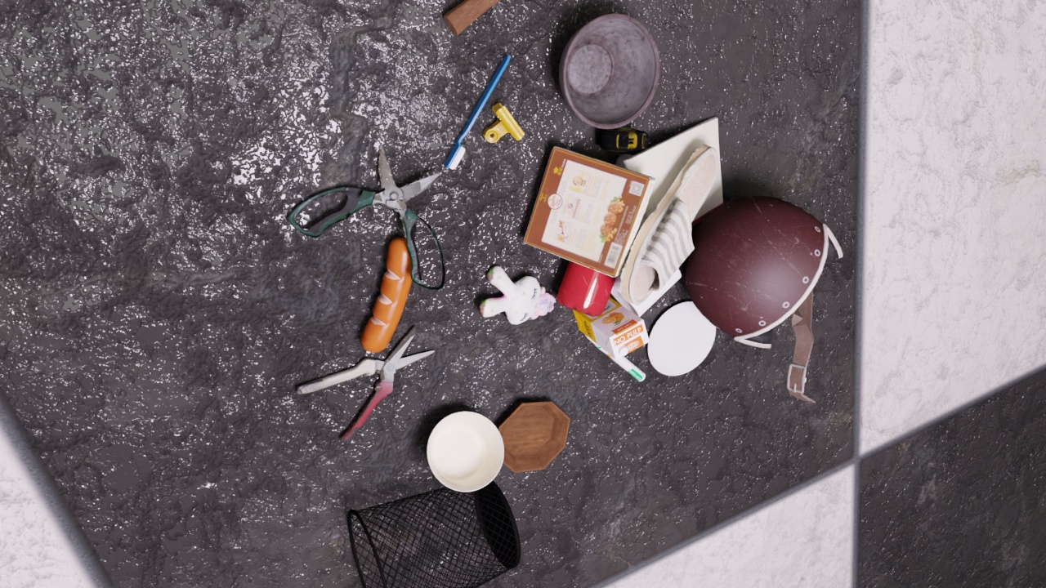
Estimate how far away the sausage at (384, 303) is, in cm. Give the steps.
Edge pixels: (405, 239), (371, 353)
Real size parallel to the image plane ~ 16.1 cm
Size in pixels = sqrt((405 - 371)**2 + (353 - 239)**2) = 119 px
Focal length ~ 750 px
Depth = focal length * real size / size in pixels = 750 * 16.1 / 119 = 101.5 cm
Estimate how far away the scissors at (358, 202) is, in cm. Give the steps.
Edge pixels: (287, 215), (444, 284)
Real size parallel to the image plane ~ 22.1 cm
Size in pixels = sqrt((444 - 287)**2 + (284 - 215)**2) = 171 px
Depth = focal length * real size / size in pixels = 750 * 22.1 / 171 = 96.9 cm
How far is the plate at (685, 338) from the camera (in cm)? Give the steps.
Edge pixels: (652, 367), (706, 318)
Real size parallel to the image plane ~ 12.3 cm
Size in pixels = sqrt((706 - 652)**2 + (367 - 318)**2) = 73 px
Depth = focal length * real size / size in pixels = 750 * 12.3 / 73 = 126.4 cm
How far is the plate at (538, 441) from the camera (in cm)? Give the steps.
Edge pixels: (497, 428), (569, 428)
Real size parallel to the image plane ~ 11.3 cm
Size in pixels = 569 - 497 = 72 px
Depth = focal length * real size / size in pixels = 750 * 11.3 / 72 = 117.7 cm
